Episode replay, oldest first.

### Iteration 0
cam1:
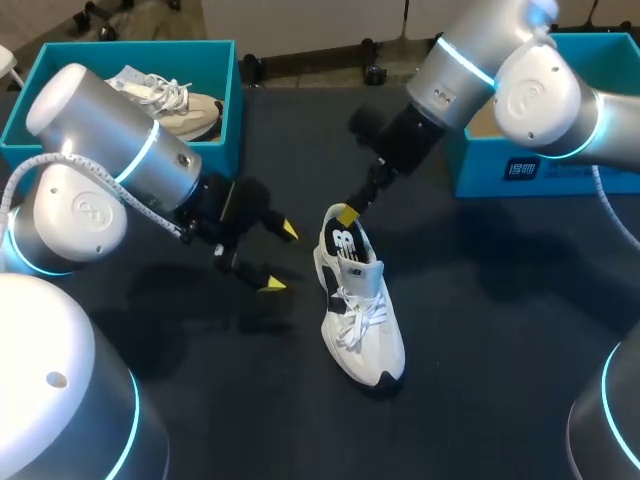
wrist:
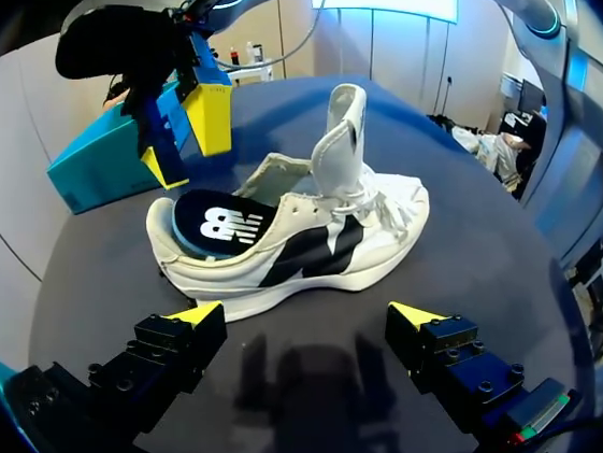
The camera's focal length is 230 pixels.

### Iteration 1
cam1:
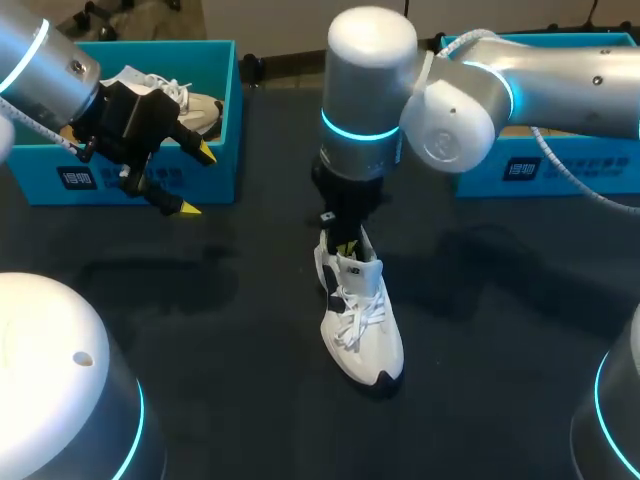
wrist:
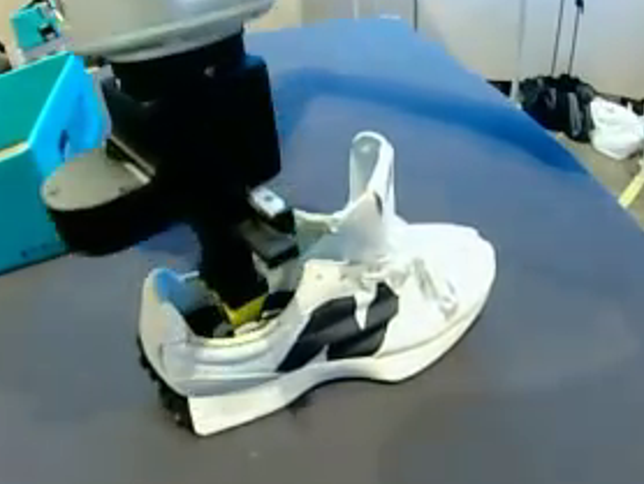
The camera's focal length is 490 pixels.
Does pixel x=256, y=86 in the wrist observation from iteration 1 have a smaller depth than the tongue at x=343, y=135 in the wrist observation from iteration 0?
no
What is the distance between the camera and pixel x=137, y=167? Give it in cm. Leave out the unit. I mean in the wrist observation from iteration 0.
31.8
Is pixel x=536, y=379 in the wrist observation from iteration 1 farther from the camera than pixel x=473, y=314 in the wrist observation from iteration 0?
yes
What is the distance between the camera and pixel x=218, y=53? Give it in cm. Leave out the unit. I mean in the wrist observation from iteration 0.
163.7
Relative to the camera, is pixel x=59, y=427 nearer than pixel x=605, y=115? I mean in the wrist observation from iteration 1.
yes
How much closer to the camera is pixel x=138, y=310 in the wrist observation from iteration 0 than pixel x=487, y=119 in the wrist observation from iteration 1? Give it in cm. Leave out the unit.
48.1
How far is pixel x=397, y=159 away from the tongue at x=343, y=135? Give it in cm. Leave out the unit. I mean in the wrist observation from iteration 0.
29.7
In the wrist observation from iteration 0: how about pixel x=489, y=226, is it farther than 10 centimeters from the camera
yes
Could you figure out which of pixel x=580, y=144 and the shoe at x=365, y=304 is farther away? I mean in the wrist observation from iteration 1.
pixel x=580, y=144
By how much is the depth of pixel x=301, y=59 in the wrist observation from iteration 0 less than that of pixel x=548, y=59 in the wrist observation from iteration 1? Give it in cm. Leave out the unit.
65.6
